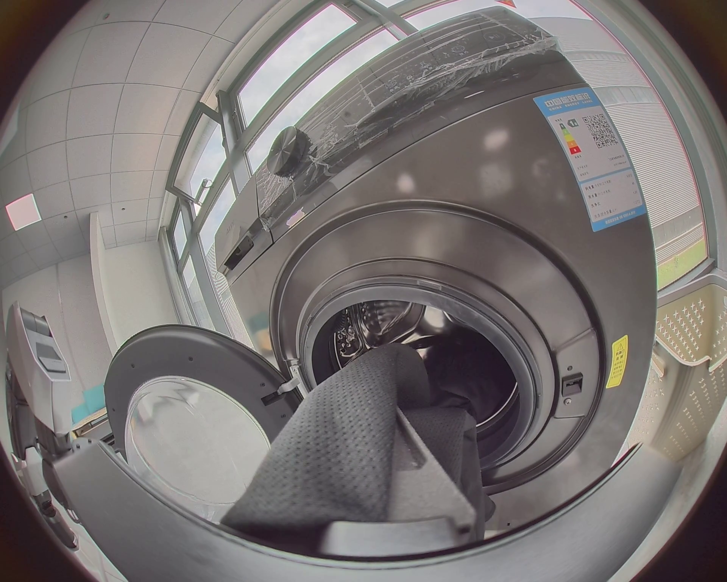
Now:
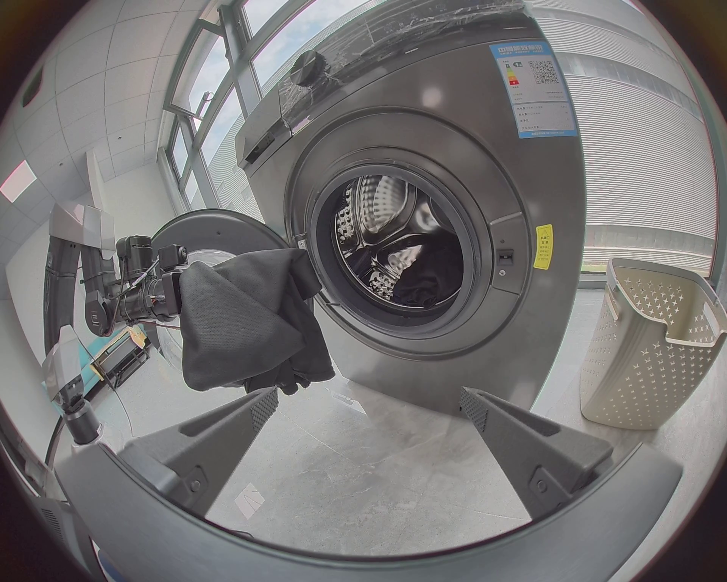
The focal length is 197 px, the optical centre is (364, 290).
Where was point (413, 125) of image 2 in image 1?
[442, 226]
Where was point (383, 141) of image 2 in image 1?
[398, 251]
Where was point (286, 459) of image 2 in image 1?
out of view
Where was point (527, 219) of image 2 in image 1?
[600, 336]
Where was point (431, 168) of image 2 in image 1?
[473, 287]
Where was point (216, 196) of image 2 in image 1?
[212, 285]
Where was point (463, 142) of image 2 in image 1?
[519, 246]
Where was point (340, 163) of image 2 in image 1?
[338, 280]
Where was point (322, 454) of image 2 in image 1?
out of view
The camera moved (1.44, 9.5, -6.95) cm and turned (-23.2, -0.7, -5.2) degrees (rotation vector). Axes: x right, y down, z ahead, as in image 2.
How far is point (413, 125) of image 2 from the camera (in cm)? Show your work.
Same point in image 1: (442, 226)
Lens distortion: too large to triangulate
Depth ≈ 18.7 cm
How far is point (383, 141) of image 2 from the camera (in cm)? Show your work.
Same point in image 1: (398, 251)
Lens distortion: too large to triangulate
Depth ≈ 21.9 cm
